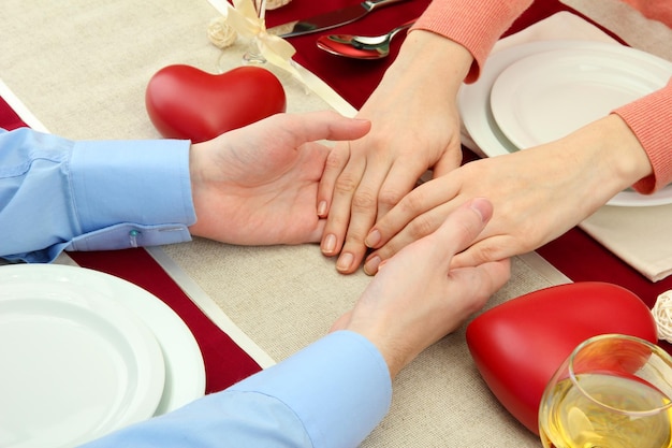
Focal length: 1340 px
Question: Is the shirt cuff at x=131, y=193 more than 38 millimeters wide, edge to edge? Return a boolean.
Answer: True

Question: Would a 130 millimeters slot accommodate the red ceramic heart at x=549, y=336 widthwise? Return a boolean.
Answer: True

